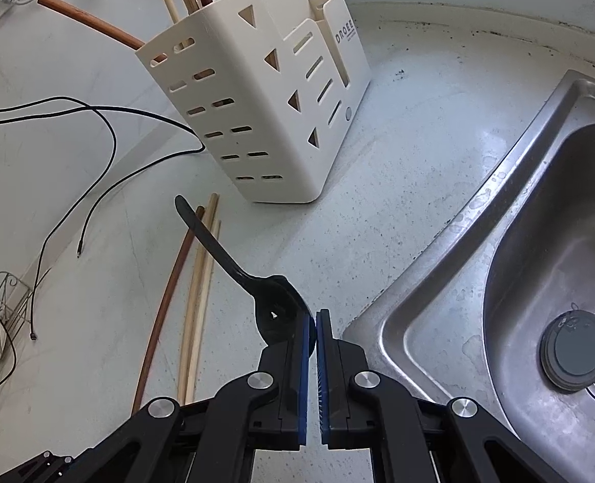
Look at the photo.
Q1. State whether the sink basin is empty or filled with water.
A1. Empty of water

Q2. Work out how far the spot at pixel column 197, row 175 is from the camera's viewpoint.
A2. ~384 millimetres

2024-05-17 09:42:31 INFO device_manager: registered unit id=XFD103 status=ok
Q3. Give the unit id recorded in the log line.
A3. The unit id recorded is XFD103.

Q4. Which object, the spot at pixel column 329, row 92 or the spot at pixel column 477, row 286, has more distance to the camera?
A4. the spot at pixel column 329, row 92

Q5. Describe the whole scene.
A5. A robot gripper reaches over a pale countertop next to a metal sink, with a black spoon-like utensil at its fingertips. Chopsticks lie on the counter near a cream slotted container that holds more sticks. Thin black cables run across the left side, beside part of a wire rack.

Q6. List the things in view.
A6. A black gripper, a black spoon-like utensil, chopsticks, a cream slotted container, black cables, part of a wire rack and a metal sink with a grey round drain piece are in view.

